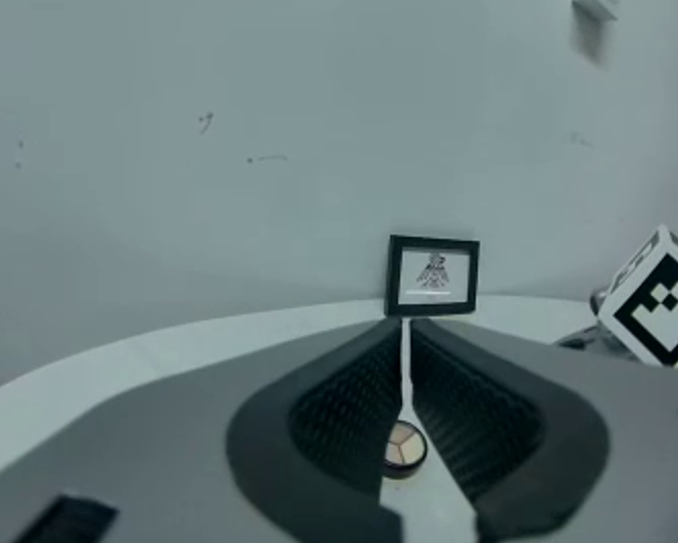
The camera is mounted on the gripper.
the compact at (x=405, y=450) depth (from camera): 263 millimeters
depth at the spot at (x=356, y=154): 363 millimeters
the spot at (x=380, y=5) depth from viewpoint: 267 millimeters
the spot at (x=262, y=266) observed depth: 415 millimeters
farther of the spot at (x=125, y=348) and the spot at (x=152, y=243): The spot at (x=152, y=243)
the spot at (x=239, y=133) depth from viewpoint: 326 millimeters
